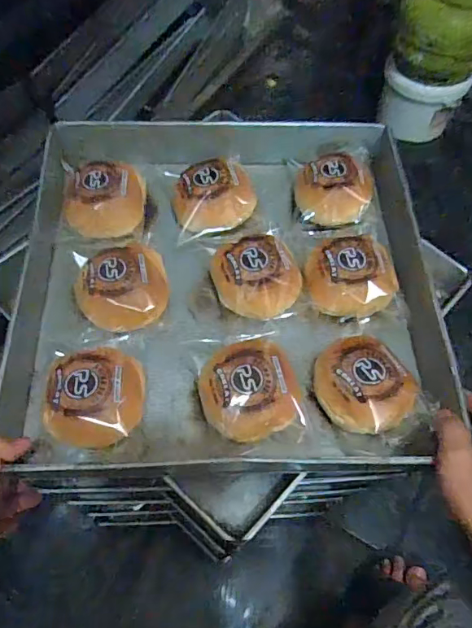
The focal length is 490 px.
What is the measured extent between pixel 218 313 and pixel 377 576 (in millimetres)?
602

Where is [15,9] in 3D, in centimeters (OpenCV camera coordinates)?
(-33.2, -45.7, 75.1)

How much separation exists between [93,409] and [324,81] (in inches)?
52.30

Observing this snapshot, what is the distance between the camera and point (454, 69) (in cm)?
122.2

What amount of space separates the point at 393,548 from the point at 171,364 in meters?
0.596

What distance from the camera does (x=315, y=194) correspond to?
57.6 cm

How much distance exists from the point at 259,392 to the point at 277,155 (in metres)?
0.338

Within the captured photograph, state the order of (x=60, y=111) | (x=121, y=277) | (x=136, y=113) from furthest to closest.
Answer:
(x=136, y=113) > (x=60, y=111) > (x=121, y=277)

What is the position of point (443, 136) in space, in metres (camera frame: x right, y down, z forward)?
(0.556, -0.476, 1.354)

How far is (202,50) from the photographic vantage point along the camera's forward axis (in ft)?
3.743

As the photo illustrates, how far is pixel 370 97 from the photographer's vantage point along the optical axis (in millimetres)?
1429

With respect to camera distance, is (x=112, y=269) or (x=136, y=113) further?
(x=136, y=113)

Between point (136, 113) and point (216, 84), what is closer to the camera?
point (136, 113)

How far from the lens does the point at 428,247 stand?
613 millimetres

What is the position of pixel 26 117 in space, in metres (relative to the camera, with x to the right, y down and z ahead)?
(-0.362, -0.338, 0.855)

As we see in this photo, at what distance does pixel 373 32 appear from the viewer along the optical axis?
1333 millimetres

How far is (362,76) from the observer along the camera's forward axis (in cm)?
140.9

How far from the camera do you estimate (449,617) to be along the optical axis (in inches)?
15.21

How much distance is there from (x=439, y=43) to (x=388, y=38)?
0.132 meters

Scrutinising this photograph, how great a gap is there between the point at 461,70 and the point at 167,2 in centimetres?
71.8

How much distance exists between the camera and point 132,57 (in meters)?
0.993

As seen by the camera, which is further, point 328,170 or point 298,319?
point 328,170

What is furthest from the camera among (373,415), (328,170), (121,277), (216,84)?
(216,84)
